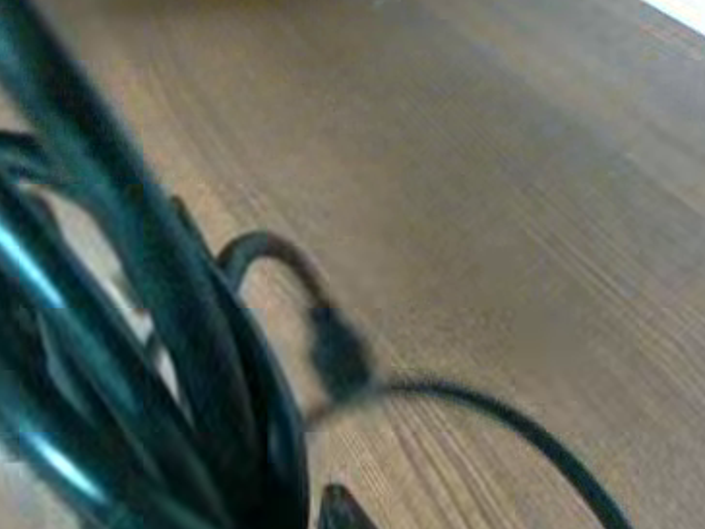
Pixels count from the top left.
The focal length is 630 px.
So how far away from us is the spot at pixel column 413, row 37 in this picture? 61.4 cm
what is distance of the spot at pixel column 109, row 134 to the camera 6.7 cm
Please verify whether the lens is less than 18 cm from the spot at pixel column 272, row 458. yes
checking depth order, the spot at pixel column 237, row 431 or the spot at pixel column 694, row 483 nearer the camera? the spot at pixel column 237, row 431
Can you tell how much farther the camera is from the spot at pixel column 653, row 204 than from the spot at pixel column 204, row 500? 40.6 cm
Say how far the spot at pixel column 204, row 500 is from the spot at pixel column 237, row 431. 1.0 cm
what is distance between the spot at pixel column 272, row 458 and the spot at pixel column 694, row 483 35.7 cm
